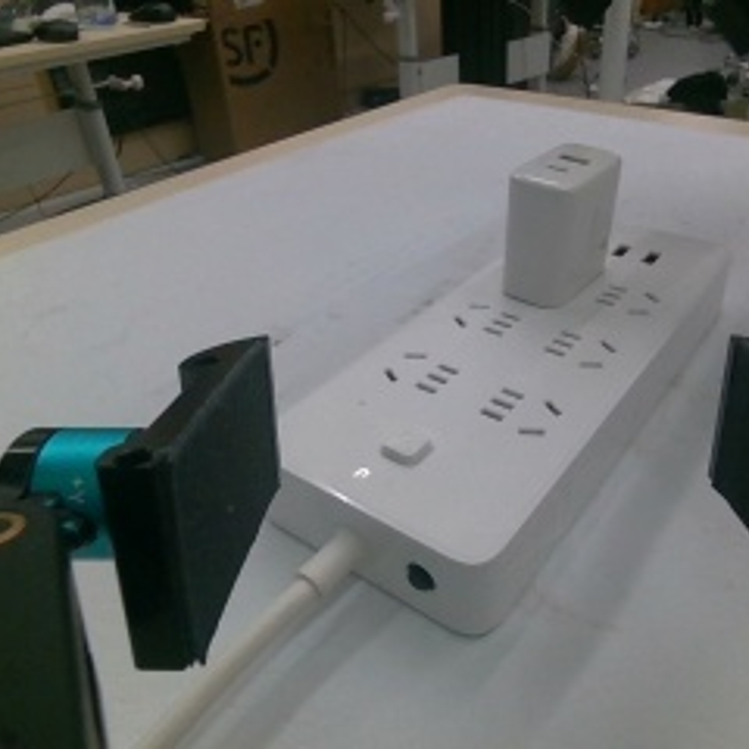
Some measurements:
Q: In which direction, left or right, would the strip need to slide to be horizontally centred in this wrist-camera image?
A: left
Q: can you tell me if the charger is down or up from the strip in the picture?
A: up
